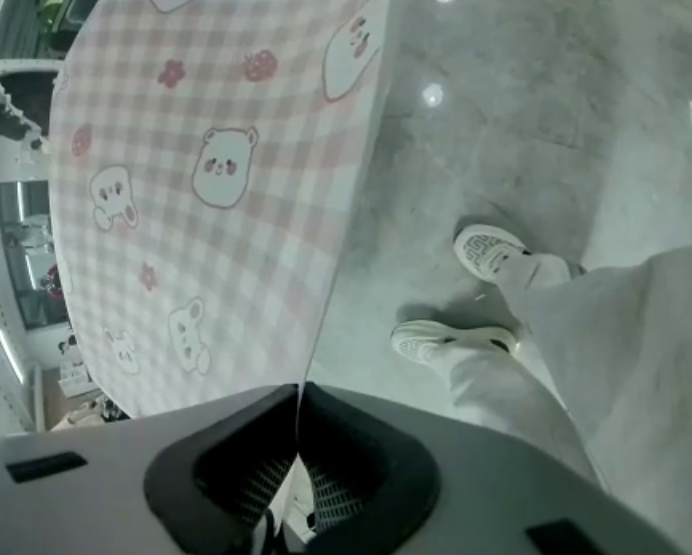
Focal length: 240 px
| camera-to-spot at 504,176 distance | 45 cm |
| the spot at 464,335 camera depth | 56 cm |
| the spot at 389,392 to the spot at 494,151 dist | 67 cm |
